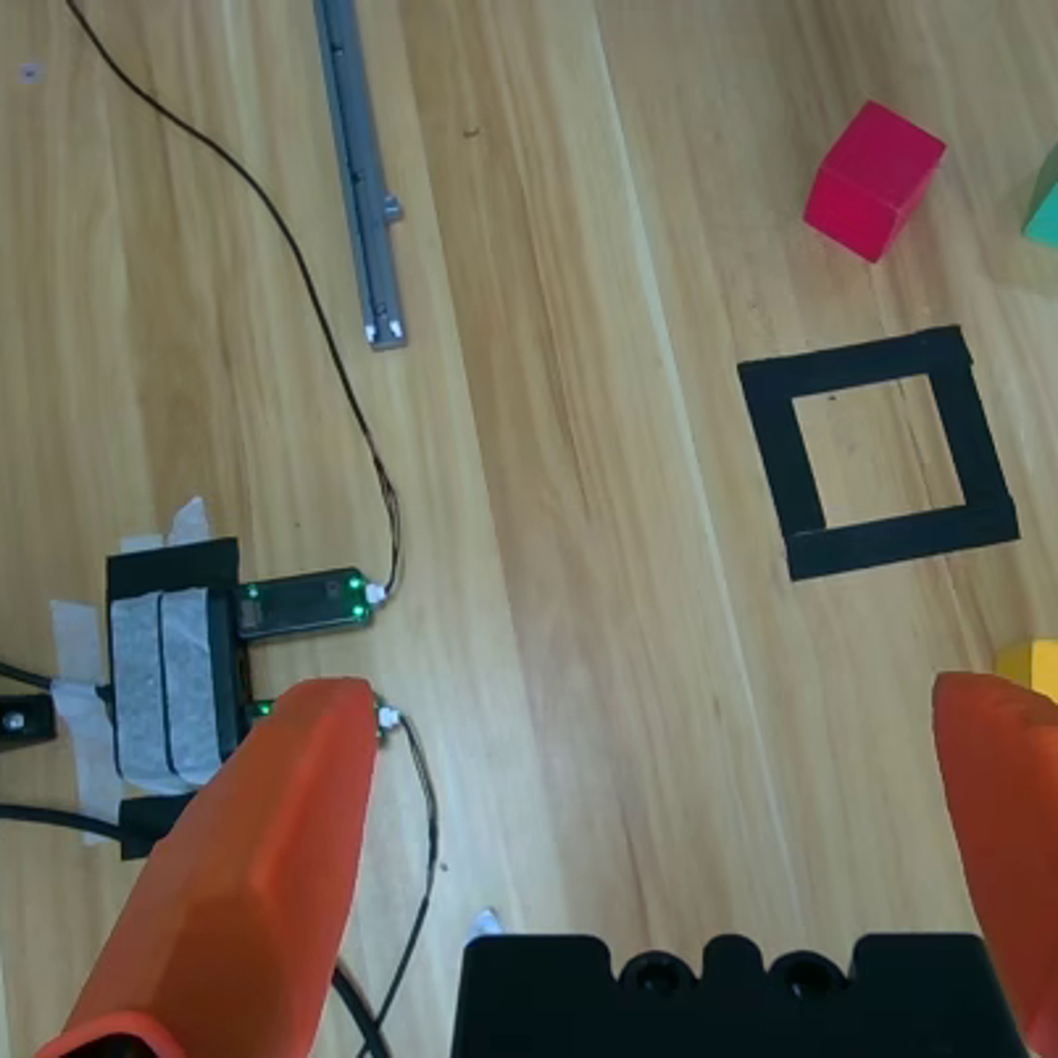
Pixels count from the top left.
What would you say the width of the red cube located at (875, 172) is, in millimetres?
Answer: about 41 millimetres
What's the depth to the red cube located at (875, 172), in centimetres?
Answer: about 43.0 centimetres
